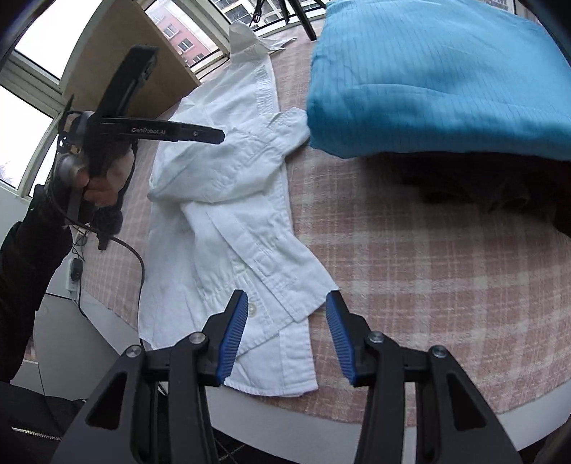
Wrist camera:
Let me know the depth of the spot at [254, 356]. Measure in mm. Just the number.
149
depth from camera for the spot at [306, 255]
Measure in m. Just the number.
0.165
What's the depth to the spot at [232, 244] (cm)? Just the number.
19.6
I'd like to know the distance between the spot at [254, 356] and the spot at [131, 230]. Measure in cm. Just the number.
34.6
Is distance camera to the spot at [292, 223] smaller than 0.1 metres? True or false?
false
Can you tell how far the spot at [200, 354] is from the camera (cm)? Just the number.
6.7
